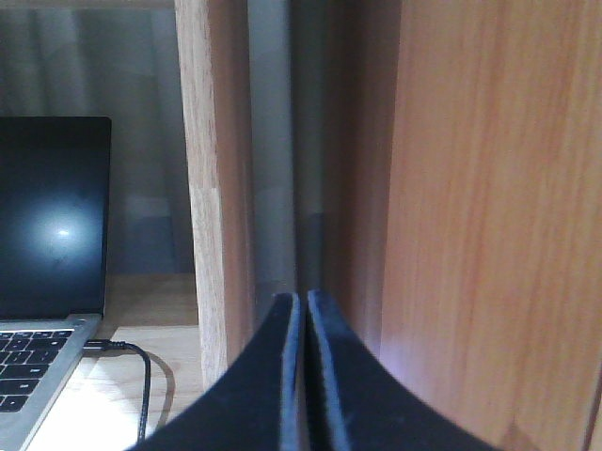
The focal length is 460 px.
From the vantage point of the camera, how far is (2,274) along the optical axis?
1.588ft

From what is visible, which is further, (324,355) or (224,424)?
(324,355)

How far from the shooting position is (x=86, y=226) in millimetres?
501

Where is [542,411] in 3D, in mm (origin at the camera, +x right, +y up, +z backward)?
(111, -93, -216)

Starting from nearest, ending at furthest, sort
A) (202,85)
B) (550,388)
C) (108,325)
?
(550,388) < (202,85) < (108,325)

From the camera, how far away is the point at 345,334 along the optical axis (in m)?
0.093

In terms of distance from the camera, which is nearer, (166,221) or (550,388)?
(550,388)

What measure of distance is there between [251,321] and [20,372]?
197mm

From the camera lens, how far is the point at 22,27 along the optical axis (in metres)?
0.594

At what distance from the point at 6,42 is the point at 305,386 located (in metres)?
0.669

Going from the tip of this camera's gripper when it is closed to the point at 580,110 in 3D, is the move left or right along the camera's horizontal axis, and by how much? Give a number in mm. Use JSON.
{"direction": "right", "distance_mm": 111}

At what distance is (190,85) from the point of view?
260mm

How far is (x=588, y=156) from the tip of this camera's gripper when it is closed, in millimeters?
139

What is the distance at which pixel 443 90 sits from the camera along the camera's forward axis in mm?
296

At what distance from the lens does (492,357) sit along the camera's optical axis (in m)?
0.253

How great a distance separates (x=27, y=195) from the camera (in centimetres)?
50.0

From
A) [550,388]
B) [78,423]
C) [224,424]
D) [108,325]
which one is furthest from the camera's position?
[108,325]

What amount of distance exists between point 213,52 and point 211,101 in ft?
0.089

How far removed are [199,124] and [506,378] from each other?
0.699 ft

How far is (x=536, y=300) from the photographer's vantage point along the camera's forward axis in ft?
0.717

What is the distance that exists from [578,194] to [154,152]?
21.72 inches

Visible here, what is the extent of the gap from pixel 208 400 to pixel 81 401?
0.362 metres

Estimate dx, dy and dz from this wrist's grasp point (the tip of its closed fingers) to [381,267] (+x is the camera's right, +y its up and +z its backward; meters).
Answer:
(0.070, -0.020, -0.284)

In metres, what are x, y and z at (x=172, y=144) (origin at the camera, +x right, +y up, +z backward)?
(-0.177, 0.090, -0.640)

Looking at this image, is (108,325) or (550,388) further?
(108,325)

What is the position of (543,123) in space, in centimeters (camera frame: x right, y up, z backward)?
(10.8, 3.8, -20.9)

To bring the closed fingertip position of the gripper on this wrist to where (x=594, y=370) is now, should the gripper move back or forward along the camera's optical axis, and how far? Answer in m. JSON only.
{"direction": "forward", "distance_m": 0.062}
